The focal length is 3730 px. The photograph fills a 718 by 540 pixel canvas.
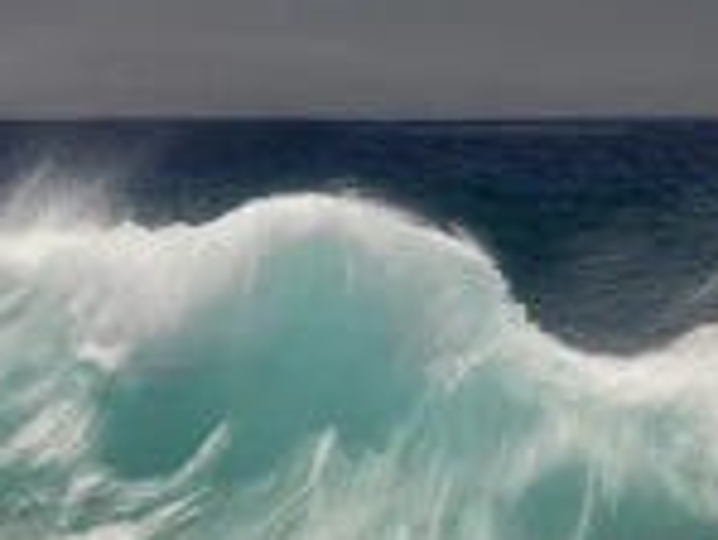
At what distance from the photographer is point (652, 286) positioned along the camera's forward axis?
66225 mm

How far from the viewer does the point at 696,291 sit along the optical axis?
64.4 meters

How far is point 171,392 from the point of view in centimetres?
3228

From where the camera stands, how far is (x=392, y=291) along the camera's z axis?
33001 millimetres

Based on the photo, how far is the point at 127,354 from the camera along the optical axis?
3282 cm

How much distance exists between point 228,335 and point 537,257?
40.9 metres

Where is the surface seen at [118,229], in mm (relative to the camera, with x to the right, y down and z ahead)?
(-2274, -389, 35552)

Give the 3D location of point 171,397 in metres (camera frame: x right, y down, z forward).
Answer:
(-1.61, 1.10, 32.25)

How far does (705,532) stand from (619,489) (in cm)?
79

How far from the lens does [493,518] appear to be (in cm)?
2978

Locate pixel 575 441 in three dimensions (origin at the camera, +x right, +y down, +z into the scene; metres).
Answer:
(1.74, 1.39, 30.95)

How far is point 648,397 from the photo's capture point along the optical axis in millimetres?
31867

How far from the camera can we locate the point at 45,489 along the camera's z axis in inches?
1205

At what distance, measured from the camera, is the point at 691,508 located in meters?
30.4
